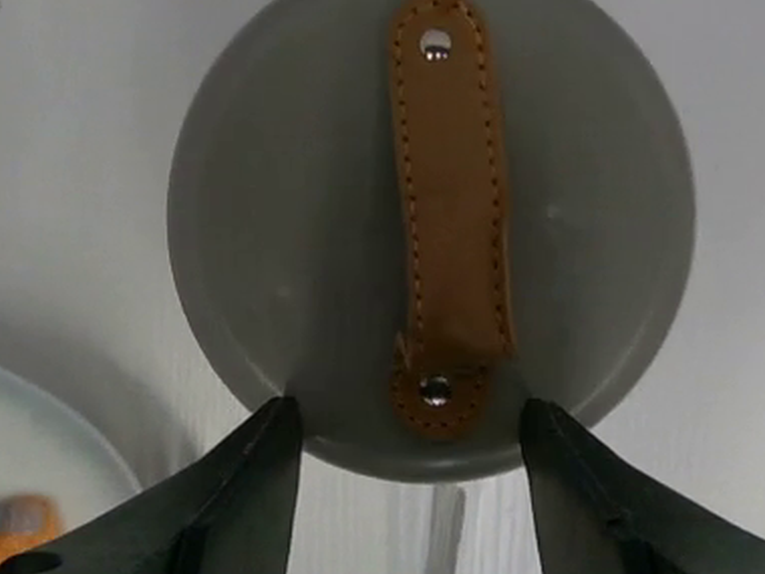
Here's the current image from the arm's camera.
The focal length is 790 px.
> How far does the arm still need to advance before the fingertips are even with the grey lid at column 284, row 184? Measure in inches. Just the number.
1.2
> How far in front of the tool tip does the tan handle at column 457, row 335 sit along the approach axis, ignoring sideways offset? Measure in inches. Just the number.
0.2
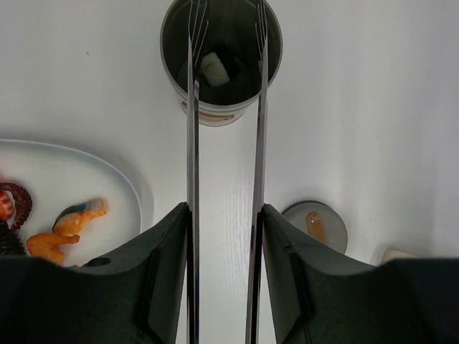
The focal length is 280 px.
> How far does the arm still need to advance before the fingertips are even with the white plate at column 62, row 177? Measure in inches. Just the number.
5.8
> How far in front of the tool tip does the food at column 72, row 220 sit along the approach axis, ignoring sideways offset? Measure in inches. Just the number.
4.1
